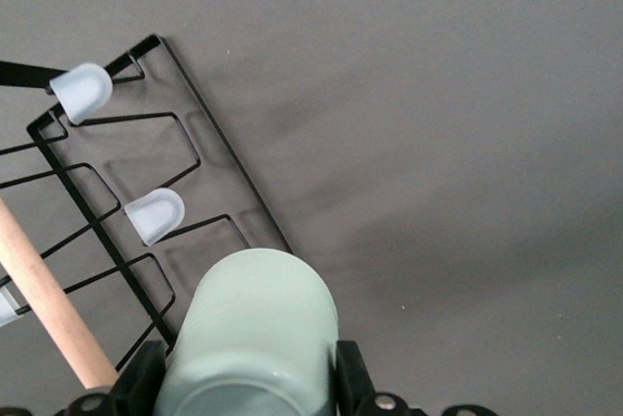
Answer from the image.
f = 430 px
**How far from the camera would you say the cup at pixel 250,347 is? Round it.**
0.13 meters

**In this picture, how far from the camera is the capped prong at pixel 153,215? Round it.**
0.19 meters

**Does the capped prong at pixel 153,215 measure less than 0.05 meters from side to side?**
Yes

